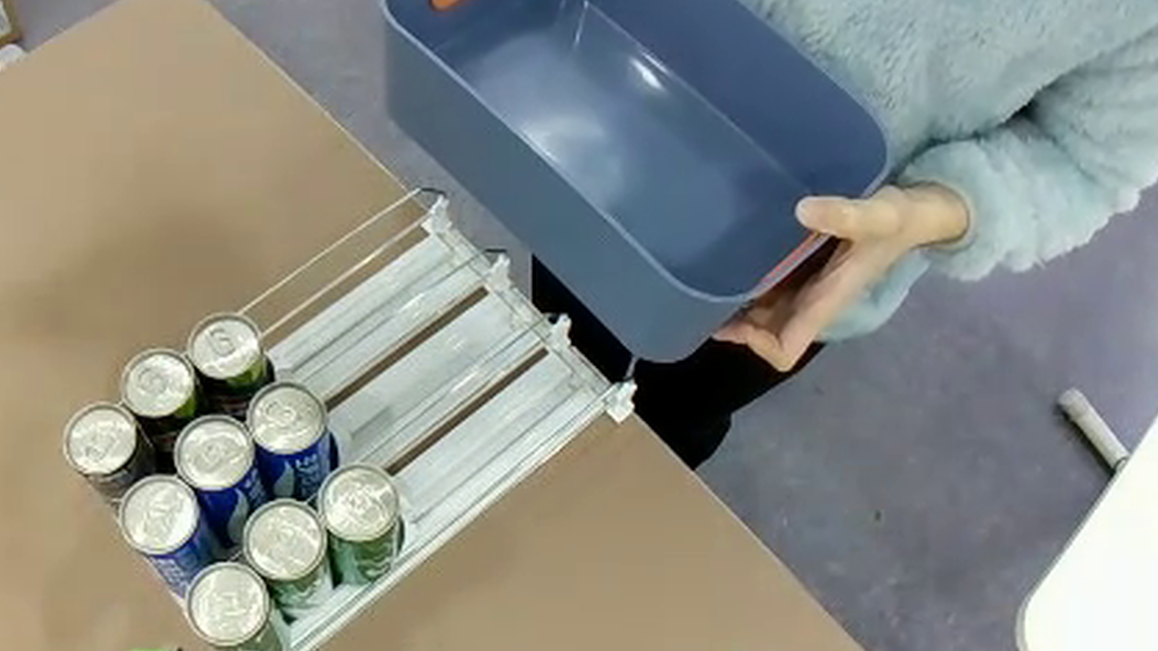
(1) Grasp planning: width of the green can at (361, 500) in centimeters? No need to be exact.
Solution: 4
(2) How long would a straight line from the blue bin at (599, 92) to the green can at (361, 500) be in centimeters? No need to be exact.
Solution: 32
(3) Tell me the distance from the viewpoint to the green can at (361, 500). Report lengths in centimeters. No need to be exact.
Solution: 62
